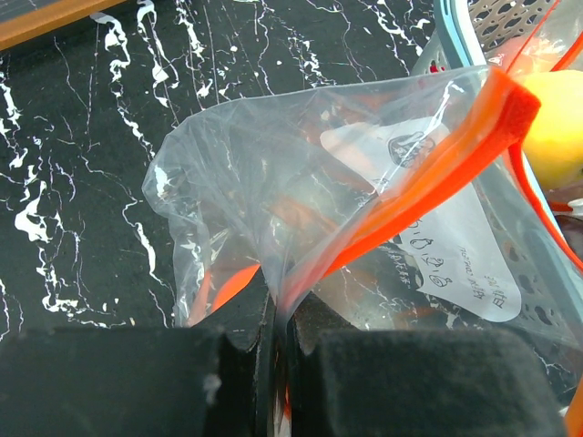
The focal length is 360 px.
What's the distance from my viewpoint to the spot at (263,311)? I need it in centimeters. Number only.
9
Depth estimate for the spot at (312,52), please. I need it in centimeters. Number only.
37
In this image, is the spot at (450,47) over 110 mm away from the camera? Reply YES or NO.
YES
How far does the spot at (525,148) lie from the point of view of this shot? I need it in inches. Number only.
9
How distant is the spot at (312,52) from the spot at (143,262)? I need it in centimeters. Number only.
27
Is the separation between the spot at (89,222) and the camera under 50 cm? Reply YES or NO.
YES
